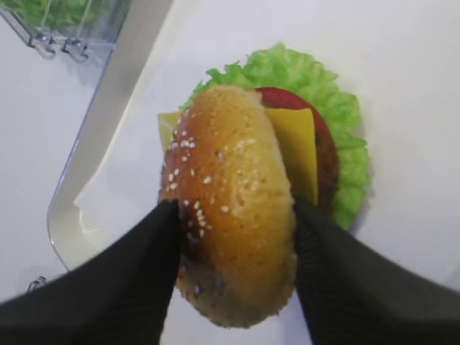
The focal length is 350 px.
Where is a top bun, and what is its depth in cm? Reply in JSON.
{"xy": [224, 172], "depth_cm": 10.6}
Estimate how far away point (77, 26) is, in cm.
22.2
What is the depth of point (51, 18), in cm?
20.7
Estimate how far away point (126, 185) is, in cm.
28.4
